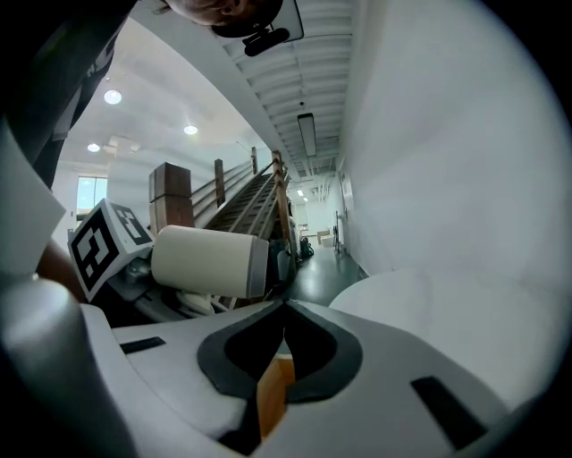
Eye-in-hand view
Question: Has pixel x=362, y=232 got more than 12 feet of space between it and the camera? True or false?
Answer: False.

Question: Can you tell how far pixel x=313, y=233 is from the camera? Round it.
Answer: The estimated depth of pixel x=313, y=233 from the camera is 16 feet.

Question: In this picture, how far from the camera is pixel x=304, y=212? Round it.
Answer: The distance between the lens and pixel x=304, y=212 is 16 feet.

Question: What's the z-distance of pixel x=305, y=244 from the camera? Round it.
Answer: Pixel x=305, y=244 is at a depth of 13 feet.

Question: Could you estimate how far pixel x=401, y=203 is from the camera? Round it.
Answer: Along the camera's viewing axis, pixel x=401, y=203 is 3 feet out.

